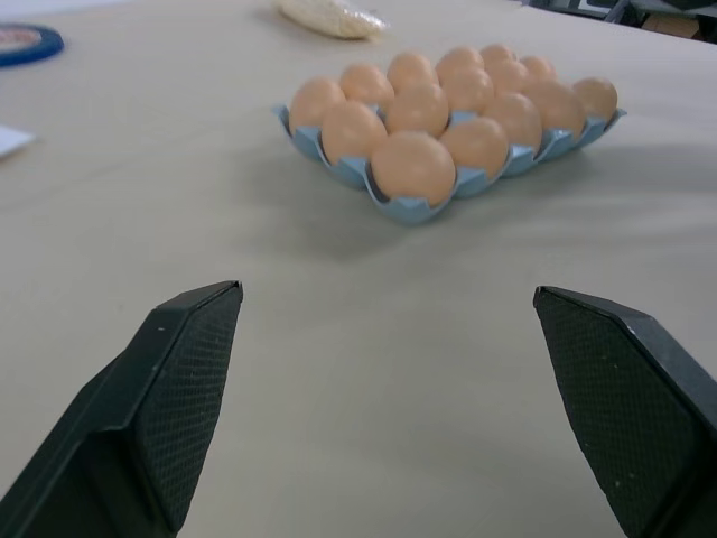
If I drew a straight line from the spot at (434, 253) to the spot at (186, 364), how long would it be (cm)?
18.5 centimeters.
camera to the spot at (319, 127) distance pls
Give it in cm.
27.8 centimeters.
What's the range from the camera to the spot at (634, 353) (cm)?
6.8 centimeters.
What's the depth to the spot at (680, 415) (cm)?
5.9 centimeters.
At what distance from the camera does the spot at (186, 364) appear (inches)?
2.8 inches.
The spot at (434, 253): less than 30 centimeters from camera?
Yep.
